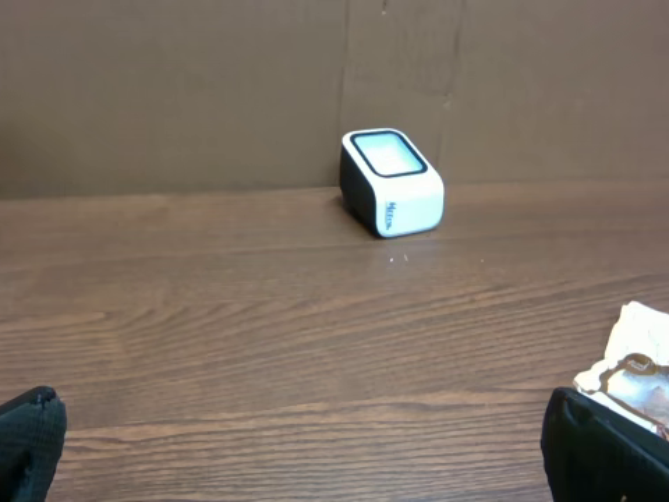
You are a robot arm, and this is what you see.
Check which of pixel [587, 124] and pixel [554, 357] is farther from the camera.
pixel [587, 124]
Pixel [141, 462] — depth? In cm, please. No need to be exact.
26
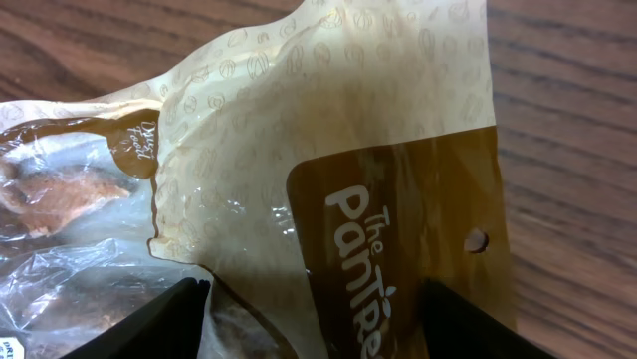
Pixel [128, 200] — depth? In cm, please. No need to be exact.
11
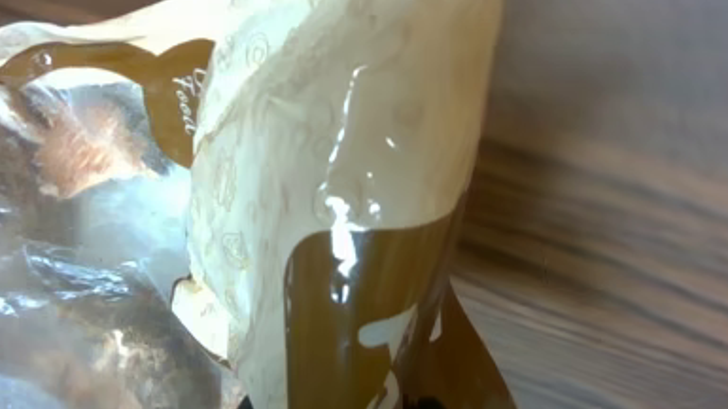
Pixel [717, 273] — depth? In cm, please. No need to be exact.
15
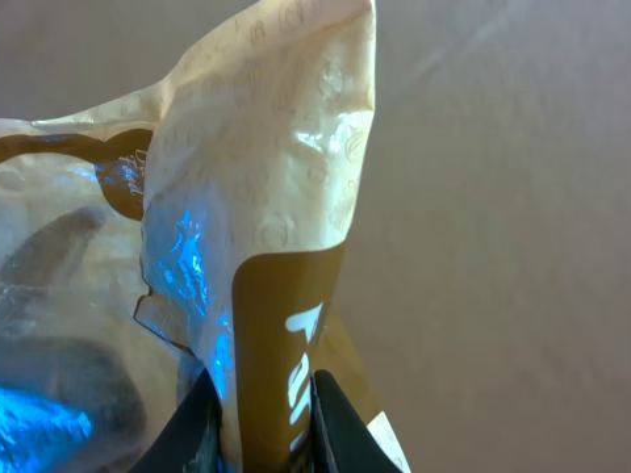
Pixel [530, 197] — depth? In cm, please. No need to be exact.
26
